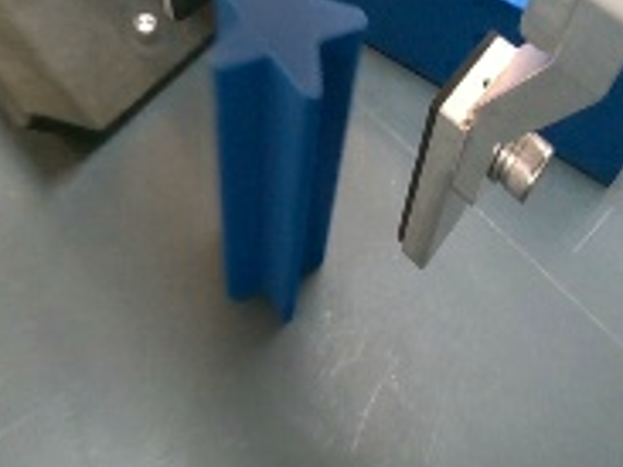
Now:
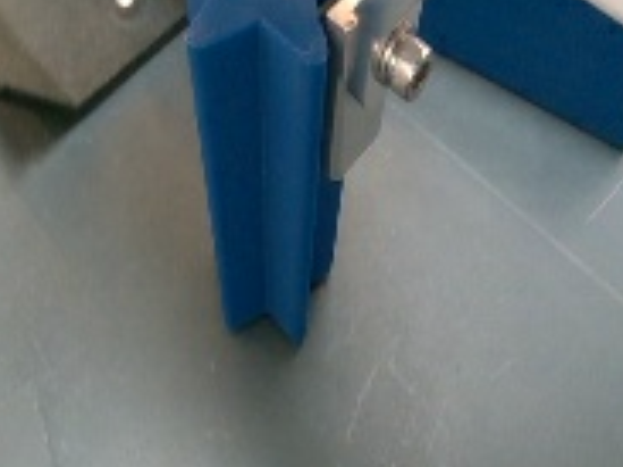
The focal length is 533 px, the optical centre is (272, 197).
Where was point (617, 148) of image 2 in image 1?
[602, 183]
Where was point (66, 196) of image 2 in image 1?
[91, 216]
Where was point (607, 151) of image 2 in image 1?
[592, 186]
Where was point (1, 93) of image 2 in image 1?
[36, 123]
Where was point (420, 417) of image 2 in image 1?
[418, 432]
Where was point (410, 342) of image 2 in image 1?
[409, 362]
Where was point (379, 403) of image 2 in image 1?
[381, 418]
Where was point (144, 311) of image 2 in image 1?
[167, 328]
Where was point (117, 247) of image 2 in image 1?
[140, 266]
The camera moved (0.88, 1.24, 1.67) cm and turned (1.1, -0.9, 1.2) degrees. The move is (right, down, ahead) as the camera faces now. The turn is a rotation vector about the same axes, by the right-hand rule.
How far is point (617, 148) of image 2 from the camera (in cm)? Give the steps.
Match in image 1: (602, 183)
Lens distortion: small, but non-square pixels can throw off triangulation
Estimated depth: about 22.6 cm
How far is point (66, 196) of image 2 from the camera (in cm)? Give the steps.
Match in image 1: (91, 216)
Lens distortion: small
With the camera's turn undone = (91, 216) rotated by (-1.1, 0.9, -1.2) degrees = (101, 230)
Shift in x = 101 - 66 = 35 px
Pixels from centre = 101 - 272 = -171 px
Depth = (focal length * move right - pixels from centre * move ahead) / shift = (533 * 0.88 - (-171) * 1.67) / 35 = (469.04 - (-285.57)) / 35 = 754.61 / 35 = 21.6 cm
